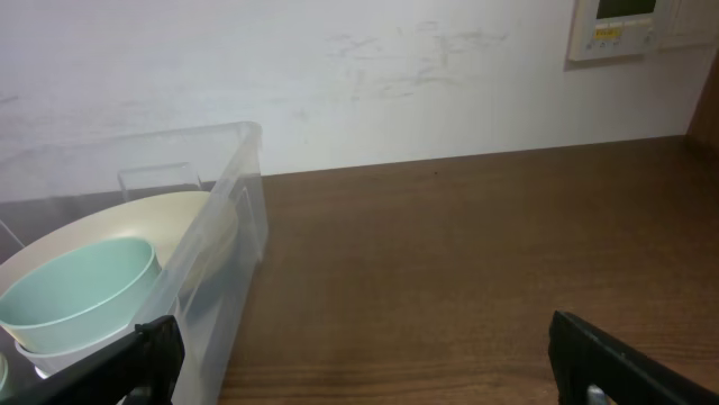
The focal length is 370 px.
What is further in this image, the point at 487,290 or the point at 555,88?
the point at 555,88

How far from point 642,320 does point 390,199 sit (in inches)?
12.02

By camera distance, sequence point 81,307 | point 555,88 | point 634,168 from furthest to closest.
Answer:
point 555,88, point 634,168, point 81,307

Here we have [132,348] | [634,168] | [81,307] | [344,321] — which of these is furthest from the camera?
[634,168]

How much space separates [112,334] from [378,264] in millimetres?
252

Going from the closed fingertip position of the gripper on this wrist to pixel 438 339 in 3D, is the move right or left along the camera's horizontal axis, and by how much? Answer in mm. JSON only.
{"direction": "right", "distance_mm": 68}

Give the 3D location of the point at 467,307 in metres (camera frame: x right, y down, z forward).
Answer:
(0.100, 0.096, 0.327)

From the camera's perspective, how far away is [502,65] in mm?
545

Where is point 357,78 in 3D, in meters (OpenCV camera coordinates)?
(0.002, -0.187, 0.556)

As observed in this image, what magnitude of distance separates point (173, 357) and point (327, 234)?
14.25 inches

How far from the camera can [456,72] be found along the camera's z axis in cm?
55.2

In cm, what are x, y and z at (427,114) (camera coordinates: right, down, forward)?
(11.4, -13.9, 58.4)

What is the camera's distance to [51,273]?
21.7 cm

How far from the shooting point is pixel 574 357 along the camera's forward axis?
0.078m

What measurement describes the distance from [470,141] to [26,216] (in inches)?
23.61

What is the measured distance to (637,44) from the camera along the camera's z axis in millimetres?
517

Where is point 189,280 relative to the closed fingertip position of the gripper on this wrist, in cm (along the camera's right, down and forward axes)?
(-9.4, 1.0, 10.9)

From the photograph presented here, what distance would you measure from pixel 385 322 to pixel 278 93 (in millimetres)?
396

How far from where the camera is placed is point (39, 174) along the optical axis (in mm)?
416

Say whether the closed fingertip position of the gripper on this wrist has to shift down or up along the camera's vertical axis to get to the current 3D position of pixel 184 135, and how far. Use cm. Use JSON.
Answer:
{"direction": "up", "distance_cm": 11.1}

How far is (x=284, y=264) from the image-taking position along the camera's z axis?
410mm

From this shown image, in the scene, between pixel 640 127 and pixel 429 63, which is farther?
pixel 640 127

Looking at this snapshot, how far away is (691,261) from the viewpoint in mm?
347

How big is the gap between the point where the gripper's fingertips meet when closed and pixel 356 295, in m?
0.266

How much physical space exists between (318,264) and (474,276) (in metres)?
0.165

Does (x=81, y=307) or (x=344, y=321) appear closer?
(x=81, y=307)

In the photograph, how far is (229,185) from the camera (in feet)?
0.953
